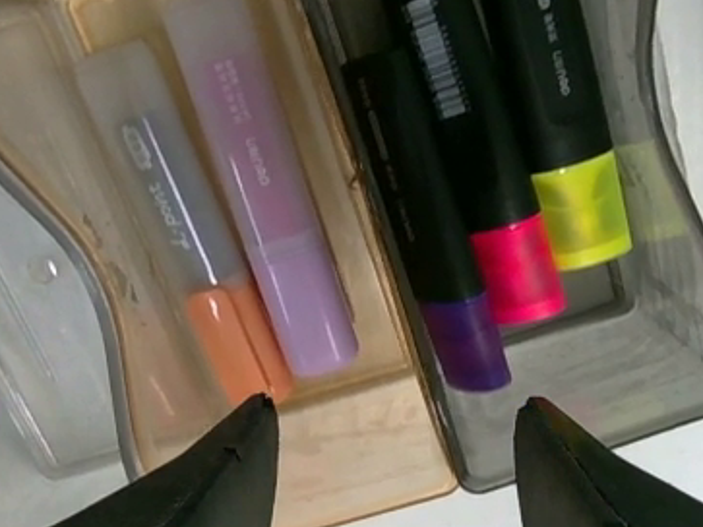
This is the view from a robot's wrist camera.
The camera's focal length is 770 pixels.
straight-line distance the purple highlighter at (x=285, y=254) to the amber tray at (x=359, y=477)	69mm.
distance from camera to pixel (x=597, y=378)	222mm.
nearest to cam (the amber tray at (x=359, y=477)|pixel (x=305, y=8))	Pixel (x=305, y=8).
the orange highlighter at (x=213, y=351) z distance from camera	242mm.
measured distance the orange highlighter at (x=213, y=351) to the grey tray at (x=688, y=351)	144mm.
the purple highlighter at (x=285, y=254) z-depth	231mm.
